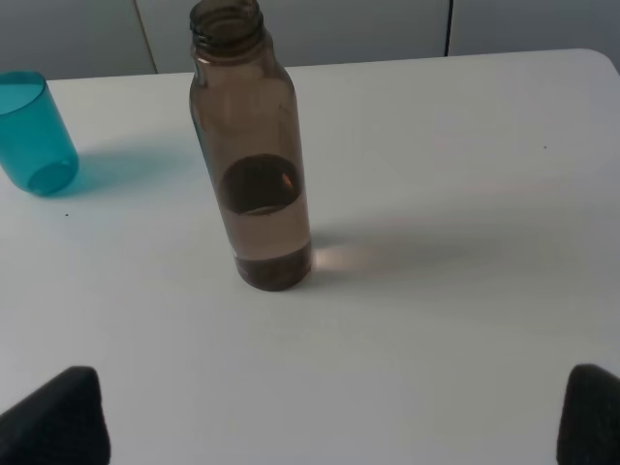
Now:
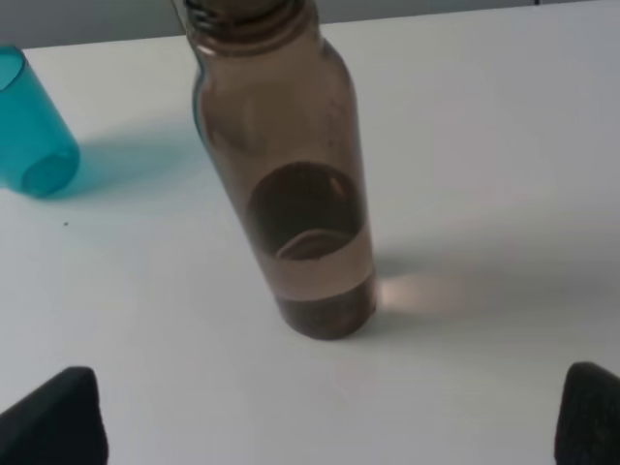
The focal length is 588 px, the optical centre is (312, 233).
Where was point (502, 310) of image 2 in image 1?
[403, 268]
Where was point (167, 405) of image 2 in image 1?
[152, 338]
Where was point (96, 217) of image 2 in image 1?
[89, 210]
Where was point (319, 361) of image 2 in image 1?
[269, 305]
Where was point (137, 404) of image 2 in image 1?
[129, 338]
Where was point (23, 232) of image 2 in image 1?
[28, 221]
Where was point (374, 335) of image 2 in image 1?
[310, 287]
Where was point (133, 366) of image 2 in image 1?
[124, 313]
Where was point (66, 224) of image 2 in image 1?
[66, 215]
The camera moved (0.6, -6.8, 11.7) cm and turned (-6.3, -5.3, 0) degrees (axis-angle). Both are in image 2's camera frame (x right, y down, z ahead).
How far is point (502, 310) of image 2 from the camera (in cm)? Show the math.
Same point in image 1: (403, 268)
Lens distortion: small
Without the rotation = (403, 268) rotated by (6.3, 5.3, 0) degrees = (460, 203)
Parallax in y = 203 − 310 = -107 px
Pixels from centre = 203 − 233 = -30 px
Depth = (focal length × move down − pixels from centre × move ahead) / parallax = (588 × (-6.8) − (-30) × 11.7) / (-107) = (-3998.4 − (-351)) / (-107) = -3647.4 / (-107) = 34.1 cm
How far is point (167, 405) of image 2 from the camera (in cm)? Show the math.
Same point in image 1: (152, 338)
Lens distortion: small
Without the rotation = (152, 338) rotated by (6.3, 5.3, 0) degrees = (211, 271)
Parallax in y = 271 − 405 = -134 px
Pixels from centre = 271 − 233 = 38 px
Depth = (focal length × move down − pixels from centre × move ahead) / parallax = (588 × (-6.8) − 38 × 11.7) / (-134) = (-3998.4 − 444.6) / (-134) = -4443 / (-134) = 33.2 cm
